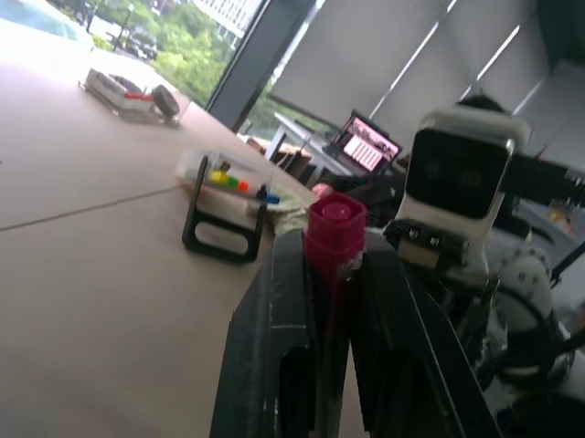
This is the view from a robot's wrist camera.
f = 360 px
[request] Measure the straight-line distance from the spot at pixel 240,317 to the cap near 335,224.
A. 25 mm
B. 3 mm
C. 12 mm
D. 6 mm
[reply] A
[request] How far is the cap near 335,224 from where the picture was taken?
A. 71 mm
B. 33 mm
[reply] A
[request] How far does the camera sit from the spot at pixel 192,205?
A. 545 mm
B. 116 mm
C. 325 mm
D. 194 mm
[reply] C
[request] what is distance between the spot at pixel 242,310 and the spot at pixel 184,101
A. 602 mm
B. 297 mm
C. 423 mm
D. 857 mm
[reply] A
[request] So how far is the spot at pixel 136,232 from the spot at pixel 273,188?
A. 101 mm
B. 147 mm
C. 214 mm
[reply] C
[request] Can you estimate how far the spot at pixel 192,205 is from the spot at pixel 42,382?
A. 83 mm
B. 400 mm
C. 38 mm
D. 182 mm
[reply] D
[request] How far does the camera sit from the spot at pixel 184,101?
A. 276 mm
B. 126 mm
C. 603 mm
[reply] C
[request] Where along the depth axis is the spot at pixel 242,310, counting from the camera?
A. 26 mm
B. 17 mm
C. 67 mm
D. 42 mm
[reply] C
